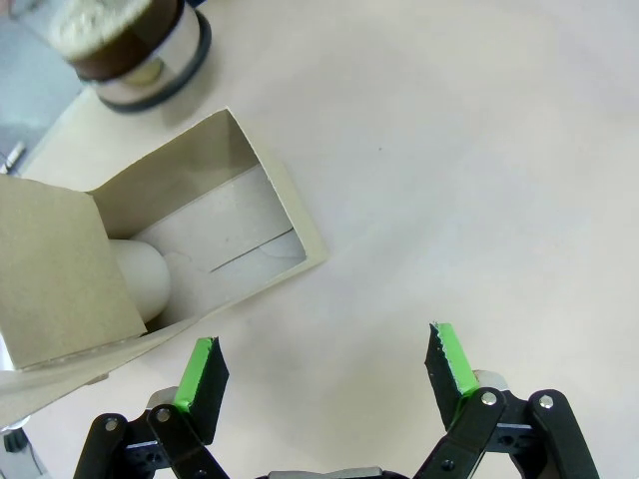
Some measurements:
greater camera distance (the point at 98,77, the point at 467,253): point at 467,253
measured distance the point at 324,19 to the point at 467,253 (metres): 0.21
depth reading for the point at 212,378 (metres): 0.12
